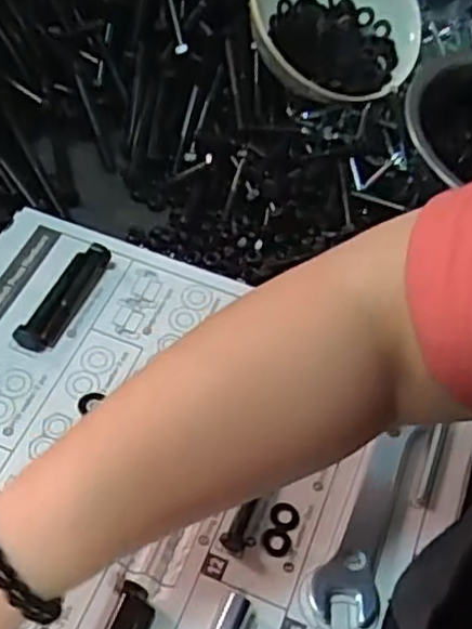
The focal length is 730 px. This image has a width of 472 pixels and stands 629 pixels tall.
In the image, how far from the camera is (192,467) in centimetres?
28.8

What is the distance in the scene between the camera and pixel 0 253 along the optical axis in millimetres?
501

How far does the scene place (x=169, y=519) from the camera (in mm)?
289

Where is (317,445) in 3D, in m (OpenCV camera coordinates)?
(0.034, 0.055, 0.305)

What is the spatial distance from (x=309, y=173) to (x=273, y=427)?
315 mm

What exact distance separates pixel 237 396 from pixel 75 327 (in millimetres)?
205

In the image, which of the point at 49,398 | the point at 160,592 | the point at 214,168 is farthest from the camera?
the point at 214,168

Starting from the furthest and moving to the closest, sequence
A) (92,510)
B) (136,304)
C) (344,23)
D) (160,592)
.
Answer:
(344,23)
(136,304)
(160,592)
(92,510)

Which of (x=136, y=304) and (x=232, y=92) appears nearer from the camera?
(x=136, y=304)

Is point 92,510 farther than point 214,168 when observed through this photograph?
No

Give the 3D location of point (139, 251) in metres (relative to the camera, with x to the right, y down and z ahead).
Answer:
(-0.068, -0.042, 0.512)

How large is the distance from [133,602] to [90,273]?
226mm

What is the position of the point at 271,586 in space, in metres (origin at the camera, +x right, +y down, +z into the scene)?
(0.019, 0.143, 0.375)

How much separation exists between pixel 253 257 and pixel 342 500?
197mm

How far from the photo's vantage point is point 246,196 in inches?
21.75

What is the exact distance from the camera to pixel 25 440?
1.339 ft

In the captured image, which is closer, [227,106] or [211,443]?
[211,443]

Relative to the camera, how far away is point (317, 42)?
59.8 cm

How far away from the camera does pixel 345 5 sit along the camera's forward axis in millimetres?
624

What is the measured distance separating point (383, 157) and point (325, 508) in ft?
1.029

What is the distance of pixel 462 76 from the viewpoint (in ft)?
2.043

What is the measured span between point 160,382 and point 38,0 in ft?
1.403

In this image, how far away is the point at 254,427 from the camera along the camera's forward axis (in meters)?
0.292
